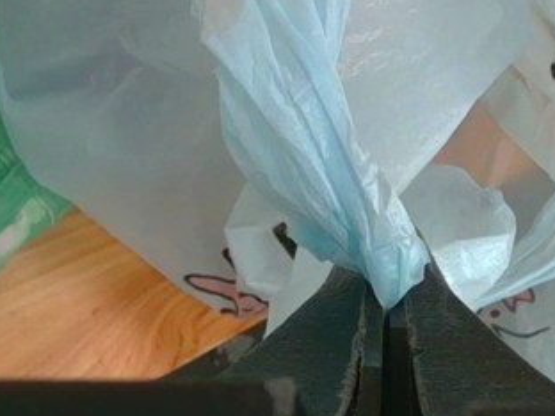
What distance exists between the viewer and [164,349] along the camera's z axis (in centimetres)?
36.1

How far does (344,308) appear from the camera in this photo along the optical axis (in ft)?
0.333

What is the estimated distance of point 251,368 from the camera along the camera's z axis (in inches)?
3.30

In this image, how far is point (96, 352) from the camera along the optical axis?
1.128 ft

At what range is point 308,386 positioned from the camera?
0.251 feet

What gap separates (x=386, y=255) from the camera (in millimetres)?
112

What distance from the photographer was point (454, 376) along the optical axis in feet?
0.256

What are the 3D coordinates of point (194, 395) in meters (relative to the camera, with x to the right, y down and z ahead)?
(-0.003, 0.008, 0.035)

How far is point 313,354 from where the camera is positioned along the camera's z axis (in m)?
0.086

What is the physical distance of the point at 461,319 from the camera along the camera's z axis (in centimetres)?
9.6

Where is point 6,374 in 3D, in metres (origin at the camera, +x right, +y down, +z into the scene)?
(-0.104, 0.064, 0.323)
